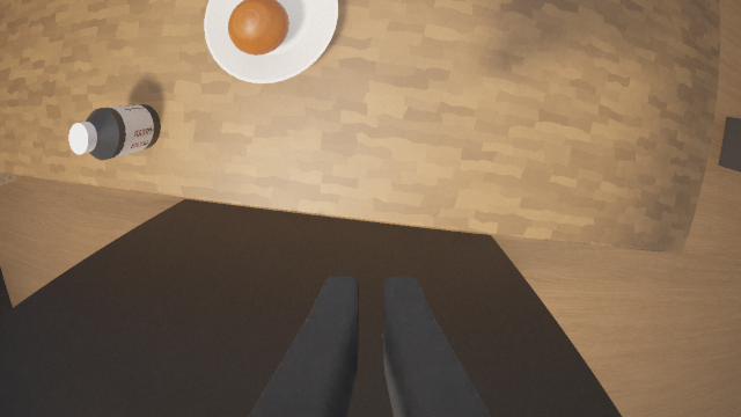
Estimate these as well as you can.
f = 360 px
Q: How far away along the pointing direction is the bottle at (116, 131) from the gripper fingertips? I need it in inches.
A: Around 8.0 in to go.
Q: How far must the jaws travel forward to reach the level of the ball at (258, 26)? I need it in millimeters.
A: Around 219 mm to go.
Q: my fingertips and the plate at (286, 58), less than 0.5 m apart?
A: Yes.
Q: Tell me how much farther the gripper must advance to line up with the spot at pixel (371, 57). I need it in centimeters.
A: Approx. 28.0 cm.
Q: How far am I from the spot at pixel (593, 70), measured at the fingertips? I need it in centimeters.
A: Estimated at 38.9 cm.
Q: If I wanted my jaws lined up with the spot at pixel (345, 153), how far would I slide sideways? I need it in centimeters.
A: I'd say 2.8 cm left.
